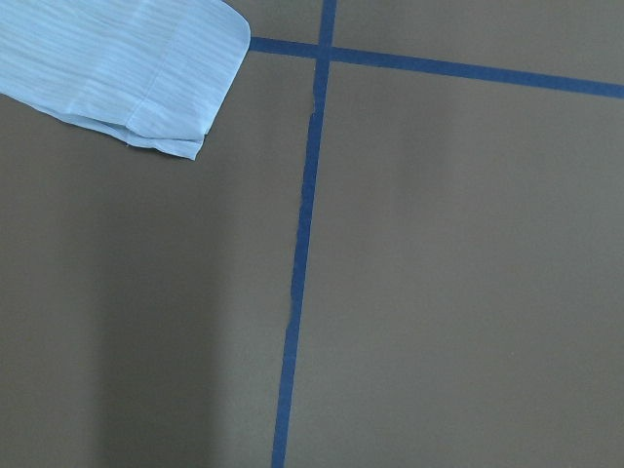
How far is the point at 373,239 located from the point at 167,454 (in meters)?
0.223

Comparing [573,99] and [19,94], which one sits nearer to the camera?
[19,94]

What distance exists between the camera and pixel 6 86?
318mm

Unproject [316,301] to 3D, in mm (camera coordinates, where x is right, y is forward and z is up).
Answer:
(2, 337, -52)

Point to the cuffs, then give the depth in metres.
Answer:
(126,70), 0.320 metres

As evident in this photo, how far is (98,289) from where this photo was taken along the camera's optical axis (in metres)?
0.329

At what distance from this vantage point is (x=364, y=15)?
32.9 centimetres

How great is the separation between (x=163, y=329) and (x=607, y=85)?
38.0 cm

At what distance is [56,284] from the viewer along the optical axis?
12.88 inches

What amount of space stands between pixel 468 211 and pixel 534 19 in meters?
0.150

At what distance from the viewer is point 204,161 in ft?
1.078

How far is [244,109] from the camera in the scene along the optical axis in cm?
32.8

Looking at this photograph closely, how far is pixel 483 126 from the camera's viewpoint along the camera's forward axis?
33.7 cm

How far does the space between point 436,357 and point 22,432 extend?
0.313 meters

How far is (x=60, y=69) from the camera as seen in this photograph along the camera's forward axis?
12.55 inches

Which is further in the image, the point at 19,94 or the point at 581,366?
the point at 581,366

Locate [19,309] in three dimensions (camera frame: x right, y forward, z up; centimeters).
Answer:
(-21.4, 32.6, -5.6)

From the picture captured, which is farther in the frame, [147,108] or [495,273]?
[495,273]
